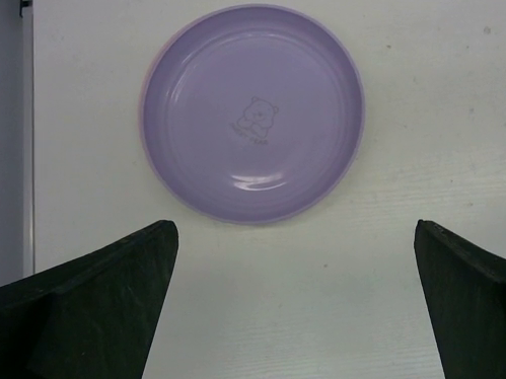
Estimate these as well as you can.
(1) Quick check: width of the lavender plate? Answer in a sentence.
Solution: It's about 8.0 inches across.
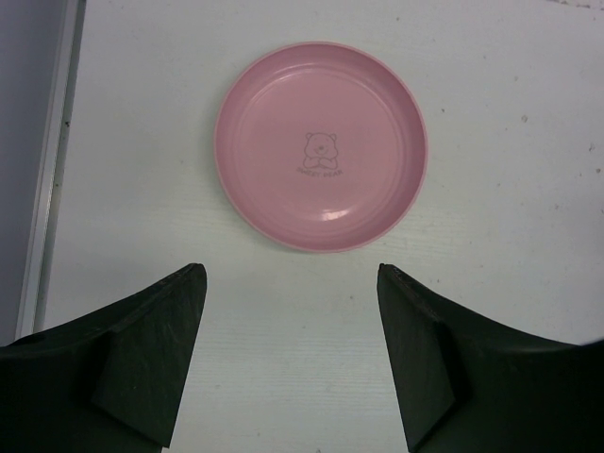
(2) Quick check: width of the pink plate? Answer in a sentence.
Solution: It's about 7.9 inches across.
